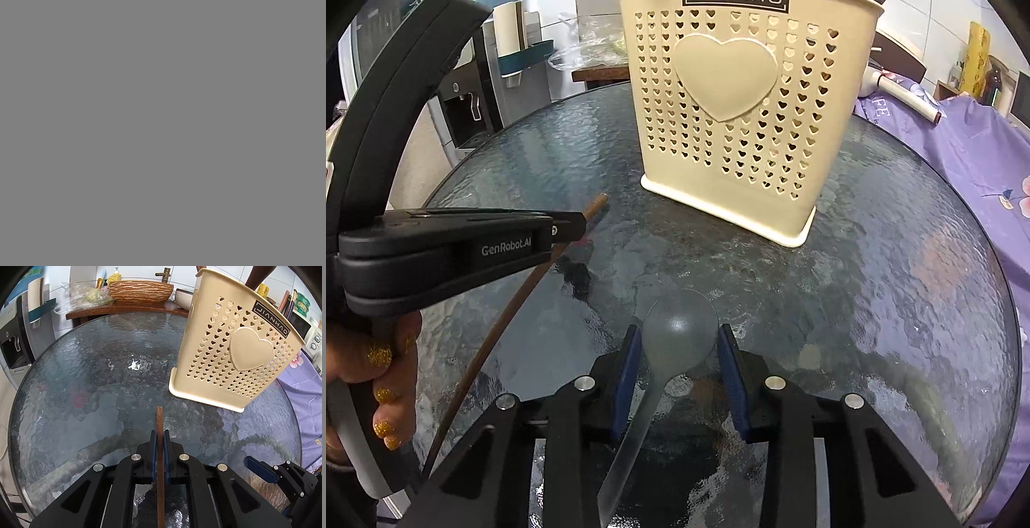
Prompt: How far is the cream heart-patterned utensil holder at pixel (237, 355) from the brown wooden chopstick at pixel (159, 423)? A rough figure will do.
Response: 4 inches

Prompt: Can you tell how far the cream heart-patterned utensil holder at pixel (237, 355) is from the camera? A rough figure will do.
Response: 4 inches

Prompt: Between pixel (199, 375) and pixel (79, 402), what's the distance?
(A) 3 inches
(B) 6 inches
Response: B

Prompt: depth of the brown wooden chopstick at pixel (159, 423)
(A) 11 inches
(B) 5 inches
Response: B

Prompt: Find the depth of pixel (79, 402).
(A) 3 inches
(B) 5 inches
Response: B

